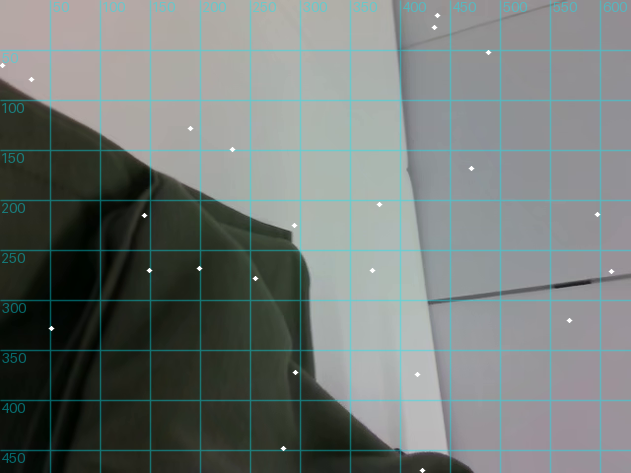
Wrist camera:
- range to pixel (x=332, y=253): 48.2 cm.
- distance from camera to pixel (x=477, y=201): 79.4 cm.
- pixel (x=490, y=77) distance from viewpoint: 81.7 cm.
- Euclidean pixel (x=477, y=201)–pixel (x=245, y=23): 48.5 cm.
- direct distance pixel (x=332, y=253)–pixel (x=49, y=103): 29.0 cm.
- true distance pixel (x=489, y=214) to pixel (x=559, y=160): 10.7 cm.
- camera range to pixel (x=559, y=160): 76.3 cm.
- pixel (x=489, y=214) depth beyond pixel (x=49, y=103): 56.4 cm.
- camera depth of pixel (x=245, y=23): 39.8 cm.
